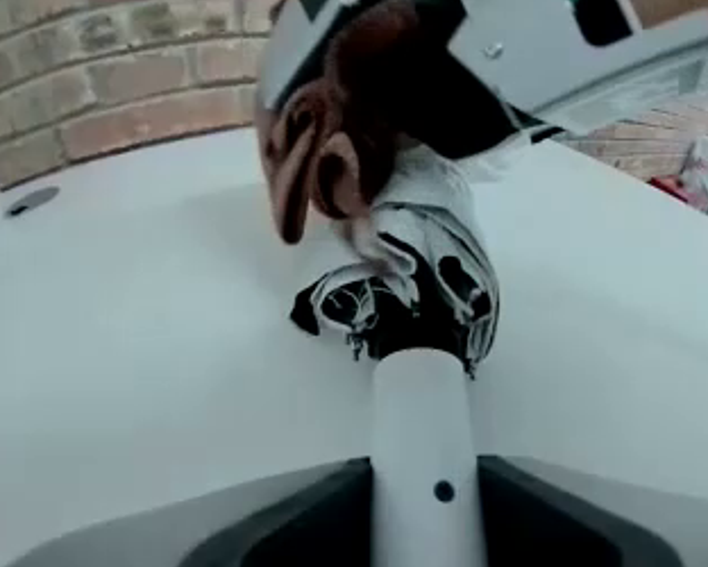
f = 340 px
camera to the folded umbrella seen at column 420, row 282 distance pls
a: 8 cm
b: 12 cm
b
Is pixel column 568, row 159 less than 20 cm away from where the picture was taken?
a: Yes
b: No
b
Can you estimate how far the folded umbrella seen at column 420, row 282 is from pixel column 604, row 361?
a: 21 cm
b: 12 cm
b
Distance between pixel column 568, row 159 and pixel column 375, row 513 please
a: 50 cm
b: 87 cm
a
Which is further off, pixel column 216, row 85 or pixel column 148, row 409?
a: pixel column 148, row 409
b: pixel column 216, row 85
b
